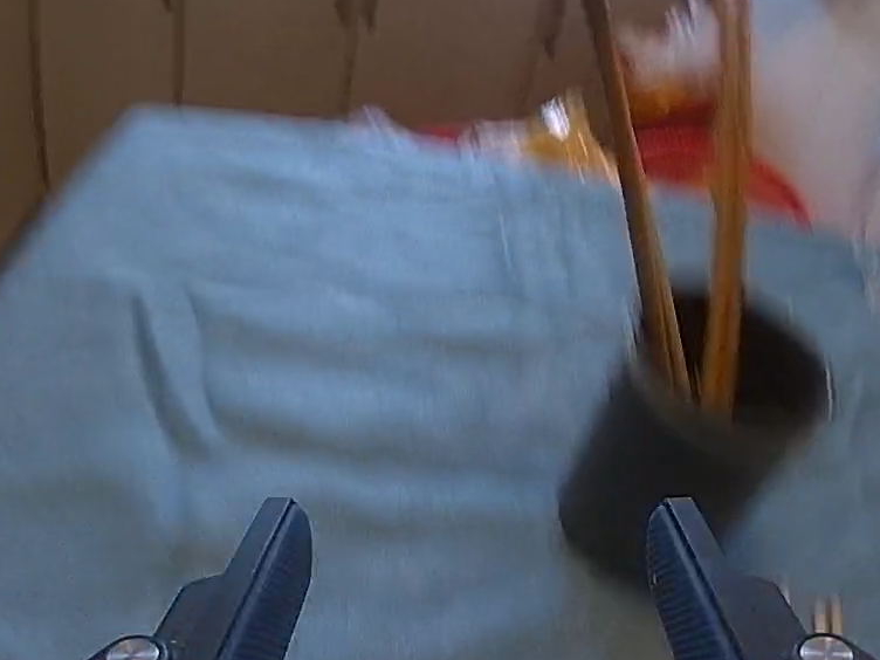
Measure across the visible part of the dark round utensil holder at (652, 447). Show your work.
Physical size ≈ 12.1 cm
Edges: (583, 553), (780, 320)
Size in the image = sqrt((780 - 583)^2 + (553 - 320)^2) = 305 px
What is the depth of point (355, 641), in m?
0.234
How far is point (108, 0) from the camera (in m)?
1.244
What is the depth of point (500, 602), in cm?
26.0
